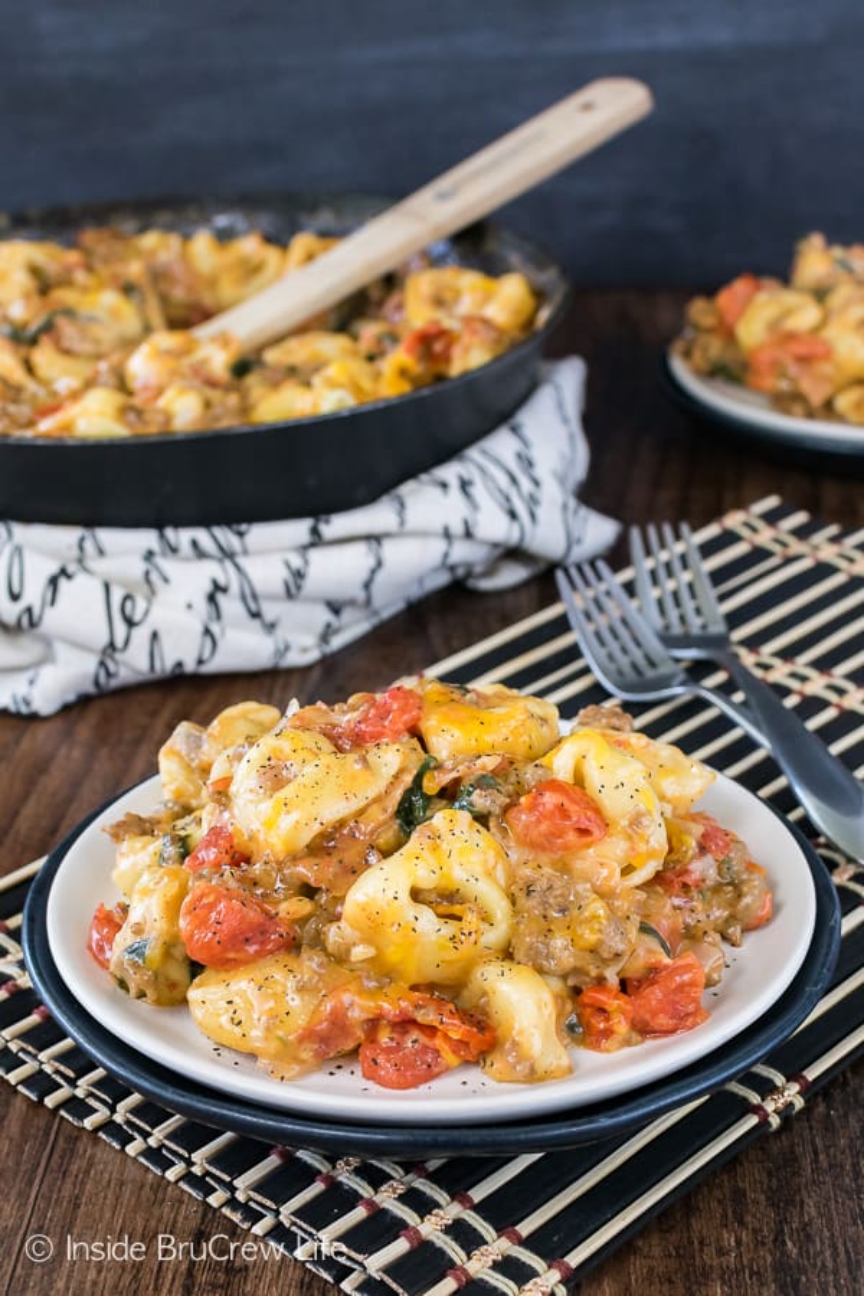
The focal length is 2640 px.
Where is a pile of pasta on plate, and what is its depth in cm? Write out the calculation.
Pixel: (429, 886)
Edge pixels: (118, 880), (769, 892)
Size in the image = √((769 − 118)² + (892 − 880)²) = 651 px
True size ≈ 17.1 cm
Distance from the camera = focal length × true size / size in the image = 2640 × 17.1 / 651 = 69.3 cm
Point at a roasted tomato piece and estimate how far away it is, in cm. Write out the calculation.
Pixel: (396, 1033)
Edge pixels: (308, 1024), (493, 1043)
Size in the image = √((493 − 308)² + (1043 − 1024)²) = 186 px
True size ≈ 4.7 cm
Distance from the camera = focal length × true size / size in the image = 2640 × 4.7 / 186 = 66.7 cm
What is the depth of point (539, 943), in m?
0.679
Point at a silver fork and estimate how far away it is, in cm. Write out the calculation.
Pixel: (630, 644)
Edge pixels: (555, 575), (763, 742)
Size in the image = √((763 − 555)² + (742 − 575)²) = 267 px
True size ≈ 9.6 cm
Distance from the camera = focal length × true size / size in the image = 2640 × 9.6 / 267 = 94.9 cm
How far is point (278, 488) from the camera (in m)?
0.974
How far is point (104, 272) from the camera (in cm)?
117.4
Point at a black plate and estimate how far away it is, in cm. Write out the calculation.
Pixel: (431, 1138)
Edge pixels: (97, 1057), (799, 1023)
Size in the image = √((799 − 97)² + (1057 − 1023)²) = 703 px
True size ≈ 17.4 cm
Distance from the camera = focal length × true size / size in the image = 2640 × 17.4 / 703 = 65.3 cm
